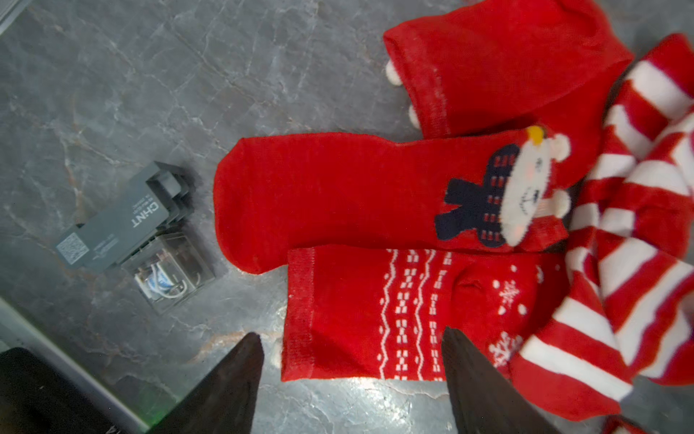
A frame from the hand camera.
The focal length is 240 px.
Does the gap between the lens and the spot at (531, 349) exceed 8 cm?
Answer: yes
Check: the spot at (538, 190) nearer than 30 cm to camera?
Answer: yes
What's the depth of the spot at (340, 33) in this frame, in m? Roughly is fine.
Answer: 0.16 m
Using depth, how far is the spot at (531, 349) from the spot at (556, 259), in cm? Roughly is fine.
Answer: 6 cm
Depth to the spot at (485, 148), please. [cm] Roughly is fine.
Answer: 13 cm
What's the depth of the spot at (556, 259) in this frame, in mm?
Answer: 162 mm
